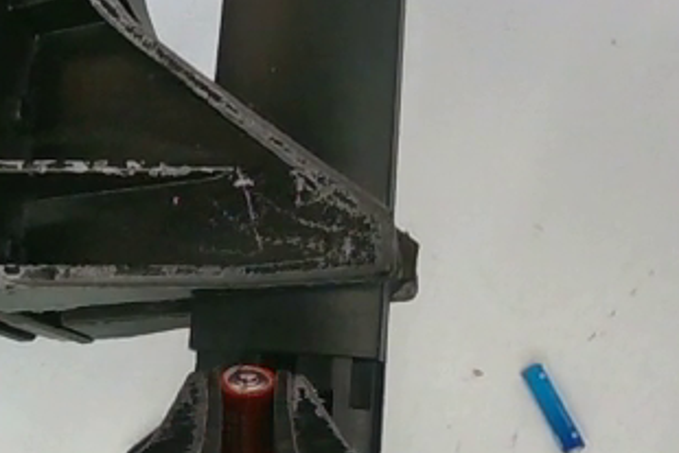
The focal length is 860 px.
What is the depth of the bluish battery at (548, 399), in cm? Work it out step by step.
True size: about 4.3 cm
Edges: (530, 365), (575, 450)
Apparent size = sqrt((575 - 530)^2 + (450 - 365)^2) = 96 px
Depth = focal length * true size / apparent size = 860 * 4.3 / 96 = 38.5 cm
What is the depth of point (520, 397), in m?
0.403
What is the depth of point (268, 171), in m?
0.163
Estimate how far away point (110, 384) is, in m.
0.451
